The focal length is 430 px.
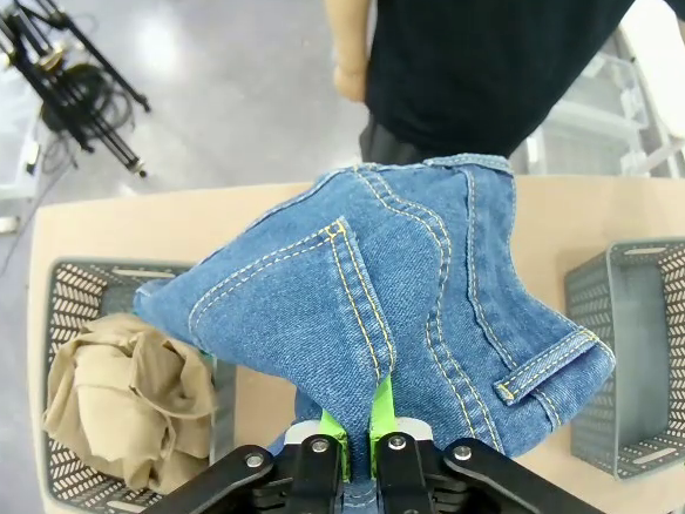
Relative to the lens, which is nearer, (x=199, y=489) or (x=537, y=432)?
(x=199, y=489)

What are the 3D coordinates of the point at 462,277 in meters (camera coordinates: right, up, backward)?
(0.044, -0.007, -0.151)

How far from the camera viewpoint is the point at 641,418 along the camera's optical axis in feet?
1.663

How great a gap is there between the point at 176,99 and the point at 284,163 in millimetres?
568

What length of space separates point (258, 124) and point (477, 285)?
154.2 cm

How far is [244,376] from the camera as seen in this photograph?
1.716ft

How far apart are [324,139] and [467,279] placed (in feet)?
4.820

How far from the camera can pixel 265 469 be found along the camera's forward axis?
9.3 cm

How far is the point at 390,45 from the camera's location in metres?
0.538

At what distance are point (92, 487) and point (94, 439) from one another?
19.6cm

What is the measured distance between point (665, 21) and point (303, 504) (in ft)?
3.974

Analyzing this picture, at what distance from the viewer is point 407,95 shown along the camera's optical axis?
598 mm

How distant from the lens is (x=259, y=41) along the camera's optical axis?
5.391 feet

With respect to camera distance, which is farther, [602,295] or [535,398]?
[602,295]

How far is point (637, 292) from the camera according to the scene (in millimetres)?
547

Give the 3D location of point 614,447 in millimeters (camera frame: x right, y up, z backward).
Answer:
(319, -223, -391)

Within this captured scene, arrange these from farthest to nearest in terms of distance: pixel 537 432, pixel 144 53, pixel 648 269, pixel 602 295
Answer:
pixel 144 53, pixel 648 269, pixel 602 295, pixel 537 432

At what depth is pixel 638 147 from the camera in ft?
5.003

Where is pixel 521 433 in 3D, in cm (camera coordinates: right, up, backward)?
(6.3, -6.2, -13.1)

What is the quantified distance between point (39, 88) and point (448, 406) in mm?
1511

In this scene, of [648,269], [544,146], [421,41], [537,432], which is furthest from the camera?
[544,146]

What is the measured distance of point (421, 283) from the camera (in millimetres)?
137

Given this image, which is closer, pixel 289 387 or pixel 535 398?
pixel 535 398
